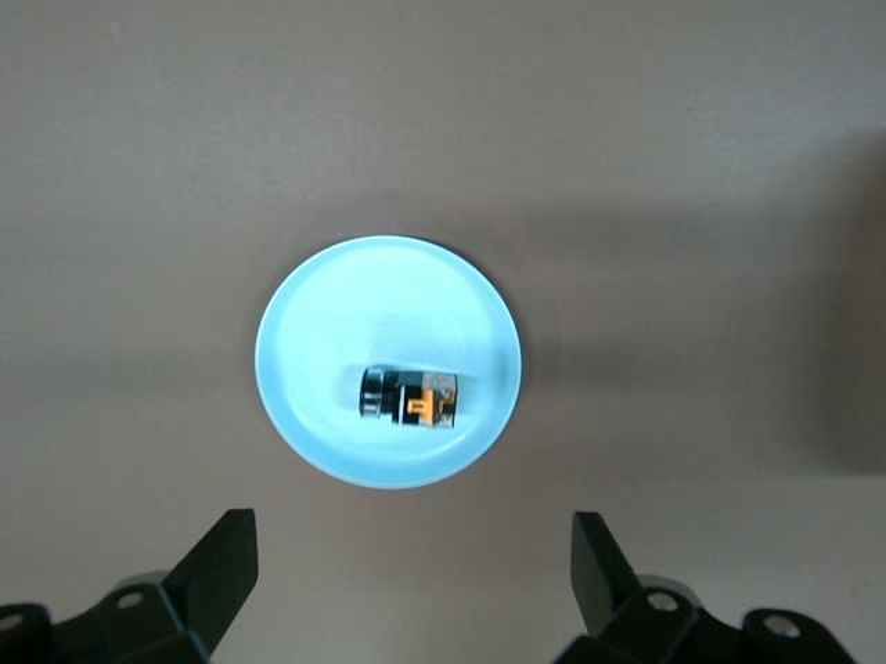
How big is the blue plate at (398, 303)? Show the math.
Physical span ≈ 18.6 cm
Edges: (255, 362), (521, 362)
Span in pixels = 521 - 255 = 266 px
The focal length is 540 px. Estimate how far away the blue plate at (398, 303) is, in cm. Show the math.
Depth = focal length × physical span / span in pixels = 540 × 18.6 / 266 = 37.8 cm
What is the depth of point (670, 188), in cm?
36.2
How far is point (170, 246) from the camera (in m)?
0.369
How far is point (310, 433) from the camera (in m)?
0.401
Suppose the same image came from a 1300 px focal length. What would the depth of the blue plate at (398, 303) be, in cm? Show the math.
Depth = focal length × physical span / span in pixels = 1300 × 18.6 / 266 = 90.9 cm
